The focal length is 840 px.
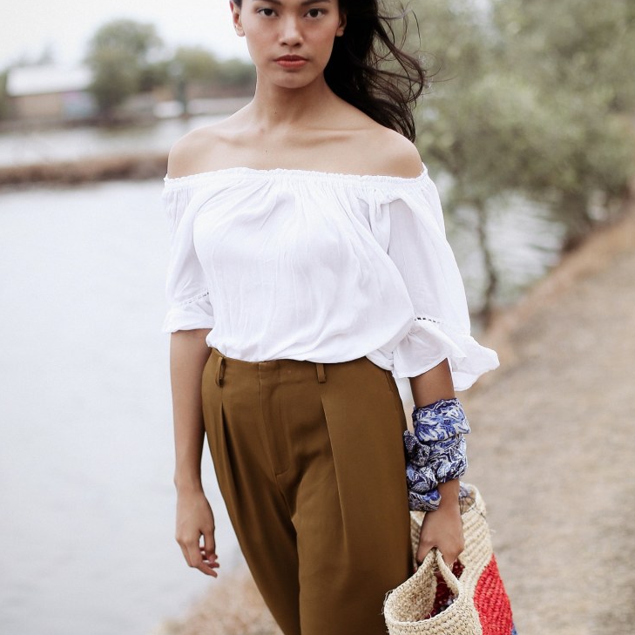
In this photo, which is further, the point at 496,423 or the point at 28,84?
the point at 28,84

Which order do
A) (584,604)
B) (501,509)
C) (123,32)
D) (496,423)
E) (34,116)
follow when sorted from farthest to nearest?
(123,32)
(34,116)
(496,423)
(501,509)
(584,604)

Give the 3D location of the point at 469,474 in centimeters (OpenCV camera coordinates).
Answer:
(91, 94, 501)

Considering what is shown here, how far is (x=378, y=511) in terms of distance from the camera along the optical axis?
1725 millimetres

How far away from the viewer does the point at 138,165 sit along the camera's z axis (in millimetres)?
31814

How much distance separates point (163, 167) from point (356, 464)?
31098mm

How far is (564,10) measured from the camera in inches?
714

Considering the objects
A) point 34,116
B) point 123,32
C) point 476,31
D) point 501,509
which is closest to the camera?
point 501,509

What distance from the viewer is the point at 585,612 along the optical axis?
3266mm

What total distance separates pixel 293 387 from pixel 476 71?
10.7 meters

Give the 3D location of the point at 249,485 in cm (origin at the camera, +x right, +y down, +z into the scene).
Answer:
(-15, 37, 184)

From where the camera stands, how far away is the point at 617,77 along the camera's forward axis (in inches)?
651

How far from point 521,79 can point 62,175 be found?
23.0 m

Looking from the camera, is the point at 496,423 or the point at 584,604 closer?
the point at 584,604

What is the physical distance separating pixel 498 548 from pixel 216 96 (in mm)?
63233

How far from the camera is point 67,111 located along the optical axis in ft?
189

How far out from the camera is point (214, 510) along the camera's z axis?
264 inches

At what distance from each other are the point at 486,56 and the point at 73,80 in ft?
185

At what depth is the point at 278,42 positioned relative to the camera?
1742mm

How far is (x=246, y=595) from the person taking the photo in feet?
13.2

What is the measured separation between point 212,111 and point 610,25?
37.4 metres

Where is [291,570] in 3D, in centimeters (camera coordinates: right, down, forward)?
(-6, 58, 192)

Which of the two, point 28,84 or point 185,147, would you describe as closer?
point 185,147
